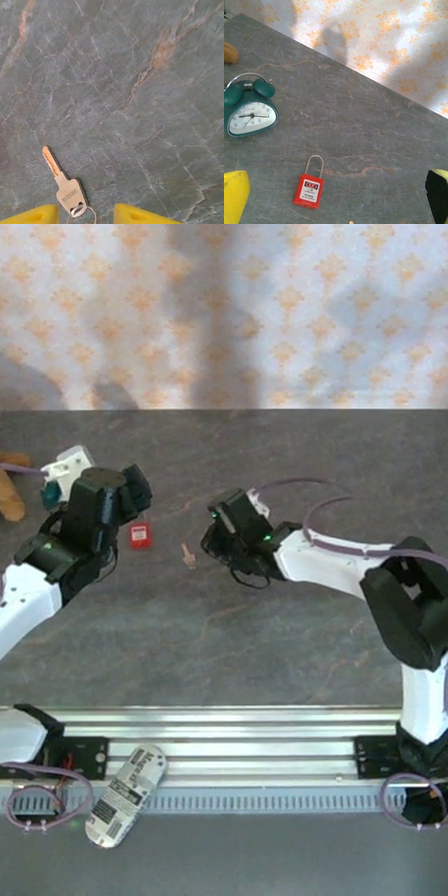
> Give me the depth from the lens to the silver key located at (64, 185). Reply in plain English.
The range from the camera to the silver key located at (64, 185) is 16.3 cm.
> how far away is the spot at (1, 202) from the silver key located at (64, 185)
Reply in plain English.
Going straight from the silver key located at (64, 185) to the spot at (1, 202) covers 7.6 cm.
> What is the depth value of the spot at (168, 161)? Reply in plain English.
The z-distance from the camera to the spot at (168, 161) is 13.3 cm.
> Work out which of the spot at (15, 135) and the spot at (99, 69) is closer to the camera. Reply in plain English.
Measured from the camera, the closer of the spot at (15, 135) and the spot at (99, 69) is the spot at (99, 69).
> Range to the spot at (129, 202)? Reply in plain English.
The z-distance from the camera to the spot at (129, 202) is 14.4 cm.
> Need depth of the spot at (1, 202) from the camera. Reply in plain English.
The camera sees the spot at (1, 202) at a depth of 19.9 cm.
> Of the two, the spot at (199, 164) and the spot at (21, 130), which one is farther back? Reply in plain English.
Comparing the spot at (199, 164) with the spot at (21, 130), the object at greater depth is the spot at (21, 130).
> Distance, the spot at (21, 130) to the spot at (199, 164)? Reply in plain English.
Between the spot at (21, 130) and the spot at (199, 164), the distance is 12.9 cm.
